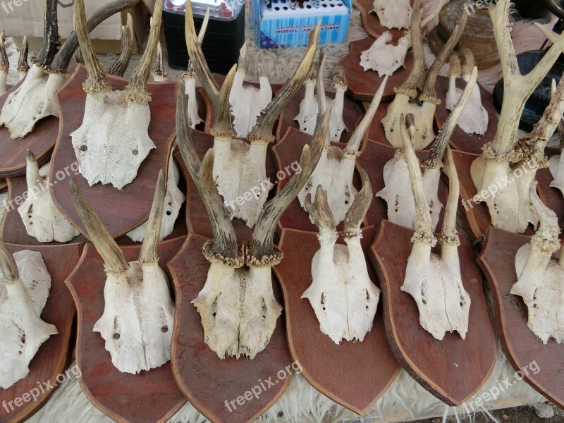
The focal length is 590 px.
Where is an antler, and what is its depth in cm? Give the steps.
Pixel: (206, 189)
Opposite edges: (179, 81), (233, 266)
Size in pixels = sqrt((233 - 179)^2 + (266 - 81)^2) = 193 px
Physical size ≈ 18.0 cm
Distance = focal length * physical size / size in pixels = 590 * 18.0 / 193 = 55.0 cm
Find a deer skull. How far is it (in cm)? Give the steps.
Pixel: (244, 264)
Opposite edges: (224, 86), (238, 357)
Size in pixels = sqrt((238 - 224)^2 + (357 - 86)^2) = 271 px
Physical size ≈ 26.9 cm
Distance = focal length * physical size / size in pixels = 590 * 26.9 / 271 = 58.6 cm
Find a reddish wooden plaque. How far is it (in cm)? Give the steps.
Pixel: (316, 347)
Opposite edges: (283, 230), (367, 408)
Size in pixels = sqrt((367 - 283)^2 + (408 - 230)^2) = 197 px
Physical size ≈ 20.1 cm
Distance = focal length * physical size / size in pixels = 590 * 20.1 / 197 = 60.2 cm
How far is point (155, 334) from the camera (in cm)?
58.6
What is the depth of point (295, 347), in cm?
59.0
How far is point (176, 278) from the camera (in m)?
0.608
